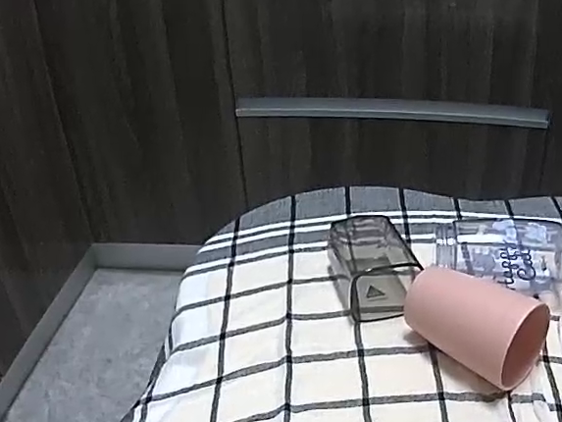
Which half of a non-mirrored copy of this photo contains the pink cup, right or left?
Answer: Right.
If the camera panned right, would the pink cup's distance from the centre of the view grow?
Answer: No.
